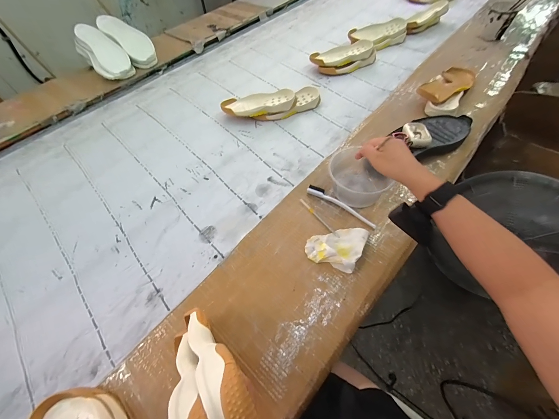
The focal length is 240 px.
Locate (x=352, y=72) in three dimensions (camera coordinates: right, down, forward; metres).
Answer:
(0.280, -0.529, 0.934)

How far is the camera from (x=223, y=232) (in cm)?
56.4

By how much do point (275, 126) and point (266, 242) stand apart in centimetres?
43.4

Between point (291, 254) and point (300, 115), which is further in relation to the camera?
point (300, 115)

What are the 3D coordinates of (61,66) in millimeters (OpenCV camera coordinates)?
(-1593, -1044, 1773)

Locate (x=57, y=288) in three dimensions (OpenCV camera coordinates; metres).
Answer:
(-0.476, 0.168, 0.520)

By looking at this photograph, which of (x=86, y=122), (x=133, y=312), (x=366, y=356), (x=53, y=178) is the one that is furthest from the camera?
(x=366, y=356)

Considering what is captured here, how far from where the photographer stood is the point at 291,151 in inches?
27.75

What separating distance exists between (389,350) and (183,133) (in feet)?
3.724

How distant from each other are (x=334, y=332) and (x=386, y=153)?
12.01 inches

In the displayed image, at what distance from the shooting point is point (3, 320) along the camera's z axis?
49.4 centimetres

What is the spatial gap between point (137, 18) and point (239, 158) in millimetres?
2192

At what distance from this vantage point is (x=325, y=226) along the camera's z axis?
516mm

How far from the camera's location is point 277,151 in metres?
0.708

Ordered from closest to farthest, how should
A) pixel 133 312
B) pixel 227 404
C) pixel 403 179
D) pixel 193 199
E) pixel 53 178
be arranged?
pixel 227 404
pixel 403 179
pixel 133 312
pixel 193 199
pixel 53 178

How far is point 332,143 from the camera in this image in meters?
0.721

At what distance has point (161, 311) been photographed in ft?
1.566

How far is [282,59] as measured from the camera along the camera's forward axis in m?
0.997

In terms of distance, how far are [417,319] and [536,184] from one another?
66.3 centimetres

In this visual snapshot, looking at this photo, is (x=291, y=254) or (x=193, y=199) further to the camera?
(x=193, y=199)

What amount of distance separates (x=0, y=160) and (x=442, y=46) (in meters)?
1.549

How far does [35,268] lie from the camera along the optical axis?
548 mm

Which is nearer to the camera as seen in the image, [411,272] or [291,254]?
[291,254]
